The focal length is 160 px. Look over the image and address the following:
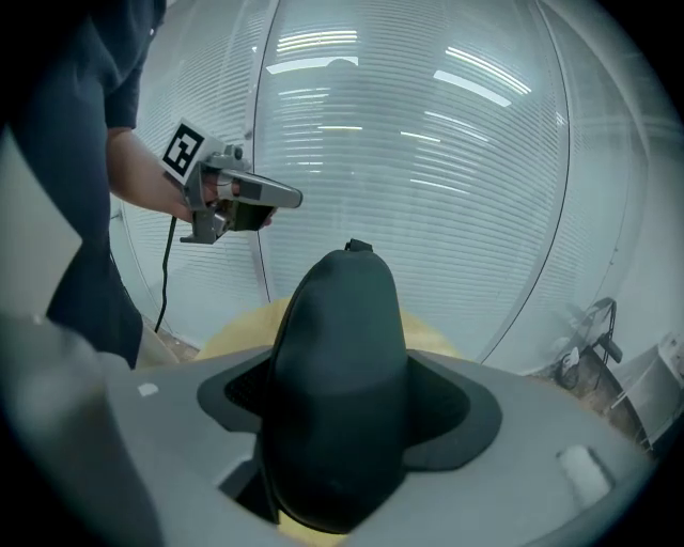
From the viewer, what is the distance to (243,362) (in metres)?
0.07

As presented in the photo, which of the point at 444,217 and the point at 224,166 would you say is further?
the point at 444,217

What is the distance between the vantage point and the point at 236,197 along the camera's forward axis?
0.595 feet

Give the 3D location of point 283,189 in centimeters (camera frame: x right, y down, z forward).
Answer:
(-8.0, -11.1, 19.8)

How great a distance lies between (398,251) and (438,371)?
0.43 m

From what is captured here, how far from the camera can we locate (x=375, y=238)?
1.497ft

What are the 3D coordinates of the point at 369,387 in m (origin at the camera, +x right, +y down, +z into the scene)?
(0.015, 0.065, 0.078)

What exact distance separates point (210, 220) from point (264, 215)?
3.31 inches

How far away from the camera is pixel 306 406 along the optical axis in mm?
70

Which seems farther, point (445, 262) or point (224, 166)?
point (445, 262)

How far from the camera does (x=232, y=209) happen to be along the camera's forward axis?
8.48 inches

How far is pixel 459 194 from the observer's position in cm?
36.6

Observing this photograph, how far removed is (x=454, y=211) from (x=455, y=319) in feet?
1.35

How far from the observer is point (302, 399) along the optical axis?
72 mm

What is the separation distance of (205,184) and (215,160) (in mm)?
35

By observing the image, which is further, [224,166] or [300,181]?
[300,181]

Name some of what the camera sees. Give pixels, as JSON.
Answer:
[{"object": "case", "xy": [342, 310]}]

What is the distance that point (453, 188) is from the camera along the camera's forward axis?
362 millimetres
